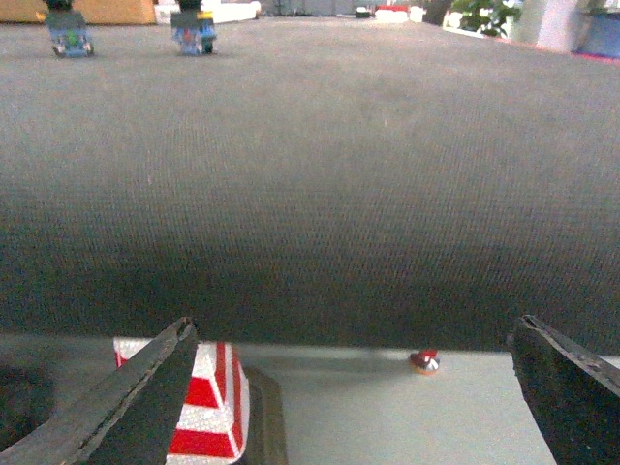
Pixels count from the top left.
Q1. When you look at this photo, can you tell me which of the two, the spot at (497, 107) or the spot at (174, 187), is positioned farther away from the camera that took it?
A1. The spot at (497, 107).

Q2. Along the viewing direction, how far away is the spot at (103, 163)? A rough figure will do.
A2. 152 millimeters.

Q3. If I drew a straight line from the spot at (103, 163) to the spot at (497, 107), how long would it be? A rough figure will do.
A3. 218 millimeters.

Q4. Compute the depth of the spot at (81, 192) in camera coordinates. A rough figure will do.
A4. 140 millimeters.

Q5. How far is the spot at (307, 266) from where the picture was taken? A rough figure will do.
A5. 135 millimeters.

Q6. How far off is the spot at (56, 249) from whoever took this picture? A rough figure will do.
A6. 136 millimeters.

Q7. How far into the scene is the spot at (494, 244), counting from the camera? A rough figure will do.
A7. 135 millimeters.

